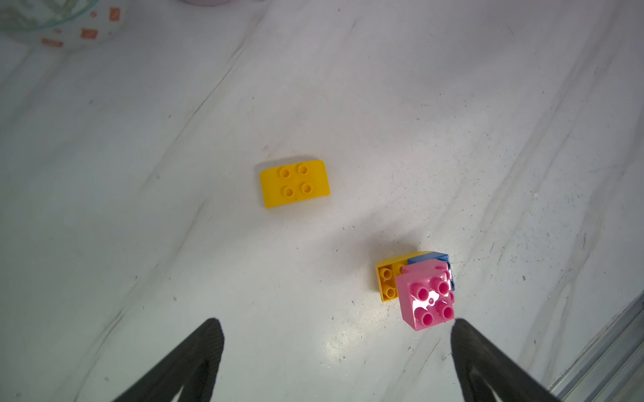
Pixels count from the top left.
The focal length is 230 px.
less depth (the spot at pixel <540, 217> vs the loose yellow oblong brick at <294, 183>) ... loose yellow oblong brick at <294, 183>
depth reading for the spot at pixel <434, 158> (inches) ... 10
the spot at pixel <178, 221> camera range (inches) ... 8
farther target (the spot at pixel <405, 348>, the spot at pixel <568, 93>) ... spot at pixel <568, 93>
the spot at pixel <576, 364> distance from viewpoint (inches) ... 11
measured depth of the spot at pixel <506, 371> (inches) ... 3
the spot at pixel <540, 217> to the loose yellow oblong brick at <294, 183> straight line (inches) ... 12
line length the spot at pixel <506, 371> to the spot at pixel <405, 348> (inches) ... 7
